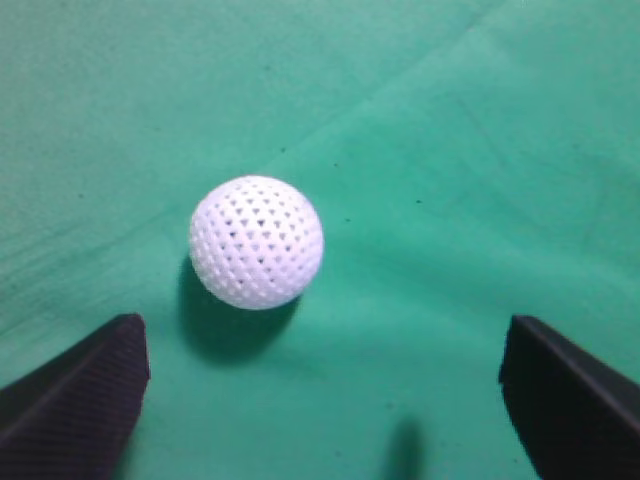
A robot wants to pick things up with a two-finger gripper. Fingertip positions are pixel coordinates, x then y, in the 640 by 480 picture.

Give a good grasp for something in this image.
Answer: [[176, 187], [337, 288]]

